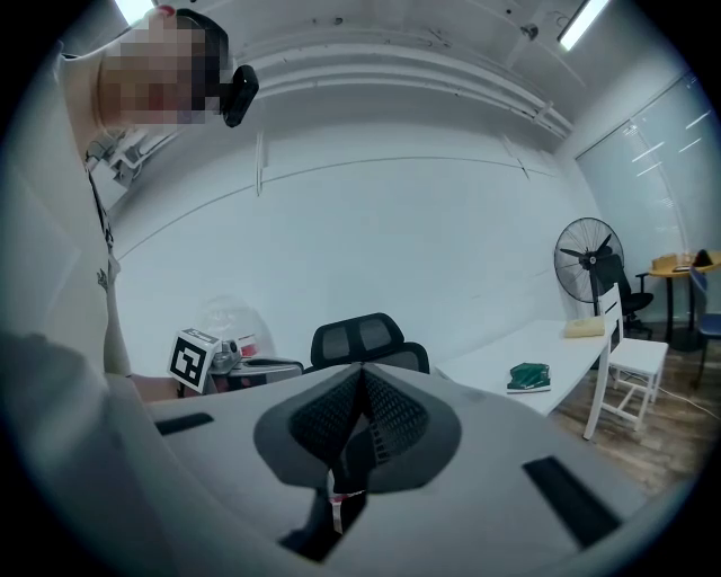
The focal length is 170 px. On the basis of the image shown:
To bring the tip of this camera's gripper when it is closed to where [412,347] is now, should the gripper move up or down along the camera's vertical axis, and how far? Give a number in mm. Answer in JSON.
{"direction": "down", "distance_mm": 223}

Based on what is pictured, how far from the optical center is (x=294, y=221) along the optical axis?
1.005 metres

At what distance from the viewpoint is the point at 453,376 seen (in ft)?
2.328

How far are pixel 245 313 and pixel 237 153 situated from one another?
1.395m

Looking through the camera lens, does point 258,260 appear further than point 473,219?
No

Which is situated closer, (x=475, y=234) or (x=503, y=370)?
(x=503, y=370)

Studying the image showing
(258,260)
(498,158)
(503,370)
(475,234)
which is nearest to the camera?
(503,370)

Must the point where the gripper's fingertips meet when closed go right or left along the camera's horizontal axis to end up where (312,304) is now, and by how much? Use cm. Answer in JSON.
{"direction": "left", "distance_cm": 27.7}

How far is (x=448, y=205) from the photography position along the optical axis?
1.086 metres

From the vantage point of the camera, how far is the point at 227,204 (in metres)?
0.997

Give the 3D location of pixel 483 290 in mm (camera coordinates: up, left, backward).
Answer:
(-46, -838, -1027)

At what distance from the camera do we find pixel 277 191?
1.026 meters

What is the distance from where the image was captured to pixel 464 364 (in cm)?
79.1

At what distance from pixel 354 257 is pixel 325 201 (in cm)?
43.0

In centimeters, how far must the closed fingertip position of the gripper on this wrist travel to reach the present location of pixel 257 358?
23.8

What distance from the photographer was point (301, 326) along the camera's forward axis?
936 millimetres

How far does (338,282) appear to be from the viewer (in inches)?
38.47

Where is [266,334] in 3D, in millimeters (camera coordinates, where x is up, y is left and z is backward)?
(-301, 568, -914)

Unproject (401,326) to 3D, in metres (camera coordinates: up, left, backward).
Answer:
(-0.251, -0.232, -0.967)

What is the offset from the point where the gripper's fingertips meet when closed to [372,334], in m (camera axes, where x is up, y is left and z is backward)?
(-0.159, -0.050, -0.588)

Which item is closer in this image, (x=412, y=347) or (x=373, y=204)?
(x=412, y=347)

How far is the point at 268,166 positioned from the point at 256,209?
15.37 inches

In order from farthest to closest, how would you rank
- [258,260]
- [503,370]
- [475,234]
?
[475,234]
[258,260]
[503,370]

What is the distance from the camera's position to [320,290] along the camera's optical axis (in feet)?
3.170

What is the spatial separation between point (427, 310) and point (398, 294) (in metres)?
0.208

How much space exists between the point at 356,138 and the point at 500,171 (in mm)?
1385

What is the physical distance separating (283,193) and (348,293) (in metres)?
0.819
